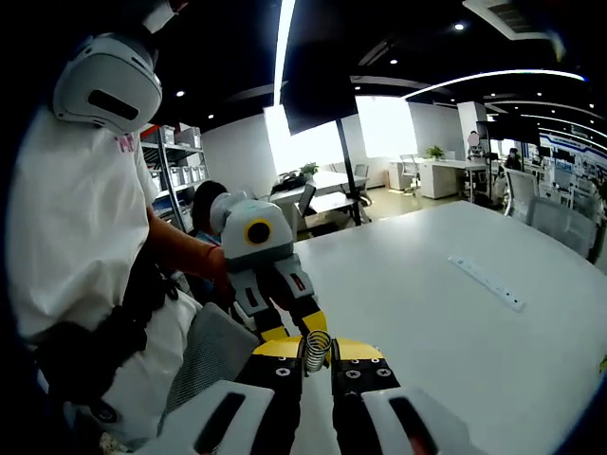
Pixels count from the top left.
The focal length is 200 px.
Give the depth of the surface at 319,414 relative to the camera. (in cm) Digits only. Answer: 23.3
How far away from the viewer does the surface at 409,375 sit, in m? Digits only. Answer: 0.260
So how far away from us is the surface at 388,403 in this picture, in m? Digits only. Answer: 0.048
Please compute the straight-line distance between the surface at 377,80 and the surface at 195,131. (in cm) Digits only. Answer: 379.8
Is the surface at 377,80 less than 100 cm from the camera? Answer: No
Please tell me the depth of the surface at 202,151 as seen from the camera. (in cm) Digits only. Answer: 274.9
